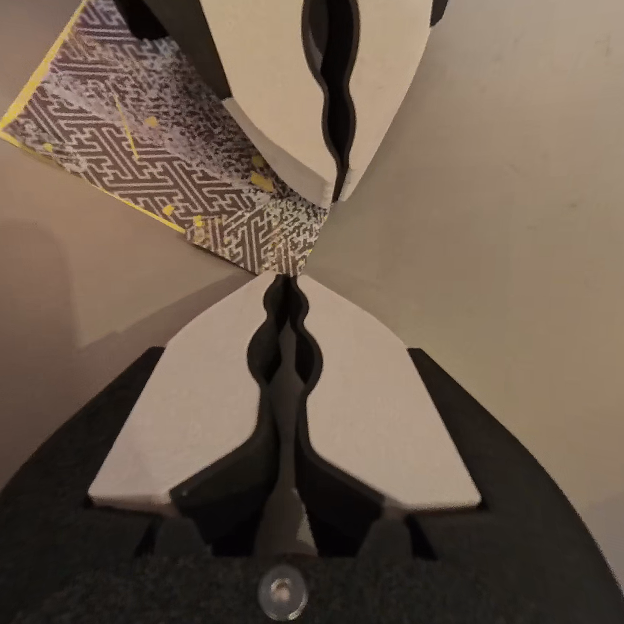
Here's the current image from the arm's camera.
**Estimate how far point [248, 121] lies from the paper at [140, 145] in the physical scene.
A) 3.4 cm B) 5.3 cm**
B

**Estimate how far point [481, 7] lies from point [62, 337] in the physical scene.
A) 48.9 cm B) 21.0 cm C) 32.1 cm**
B

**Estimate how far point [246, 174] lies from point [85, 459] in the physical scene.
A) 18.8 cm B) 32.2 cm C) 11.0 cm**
C

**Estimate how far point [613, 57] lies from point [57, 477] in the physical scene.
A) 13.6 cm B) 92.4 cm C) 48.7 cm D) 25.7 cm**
D

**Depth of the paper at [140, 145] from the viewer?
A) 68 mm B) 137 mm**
B

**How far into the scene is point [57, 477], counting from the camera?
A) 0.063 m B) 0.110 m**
A

